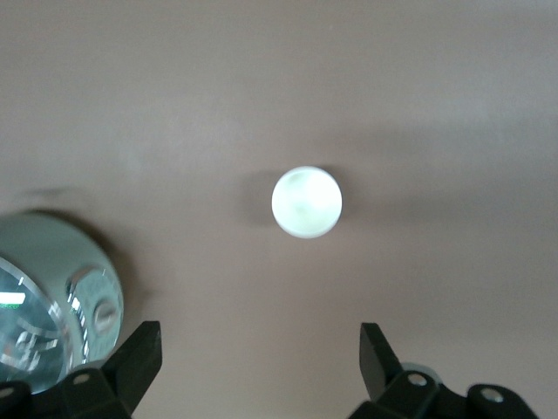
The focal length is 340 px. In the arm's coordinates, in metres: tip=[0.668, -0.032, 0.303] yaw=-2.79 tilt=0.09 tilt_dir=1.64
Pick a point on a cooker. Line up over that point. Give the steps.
Cooker: pixel (48, 296)
Where the gripper would land: (279, 219)
Error right in the picture ≈ -0.242 m
Error up in the picture ≈ -0.053 m
Picture right, in the arm's axes = (cos(yaw), sin(yaw)) = (cos(-2.79), sin(-2.79)) = (-0.939, -0.344)
Picture up, in the arm's axes = (-sin(yaw), cos(yaw)) = (0.344, -0.939)
Move = error right · picture right + error up · picture up = -0.242 · (-0.939, -0.344) + (-0.053) · (0.344, -0.939) = (0.209, 0.133) m
Goal = tip + move = (0.668, -0.032) + (0.209, 0.133) = (0.877, 0.101) m
Length of the move = √(0.209² + 0.133²) = 0.248 m
Lined up before the move (within 0.02 m)? 0.248 ≥ 0.02, so no
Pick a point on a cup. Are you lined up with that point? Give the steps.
Cup: pixel (307, 201)
Where the gripper would land: (279, 219)
Error right in the picture ≈ 0.034 m
Error up in the picture ≈ 0.035 m
Picture right, in the arm's axes = (cos(yaw), sin(yaw)) = (cos(-2.79), sin(-2.79)) = (-0.939, -0.344)
Picture up, in the arm's axes = (-sin(yaw), cos(yaw)) = (0.344, -0.939)
Move = error right · picture right + error up · picture up = 0.034 · (-0.939, -0.344) + 0.035 · (0.344, -0.939) = (-0.020, -0.045) m
Goal = tip + move = (0.668, -0.032) + (-0.020, -0.045) = (0.648, -0.077) m
Length of the move = √((-0.020)² + (-0.045)²) = 0.049 m
Lined up (within 0.02 m)? 0.049 ≥ 0.02, so no
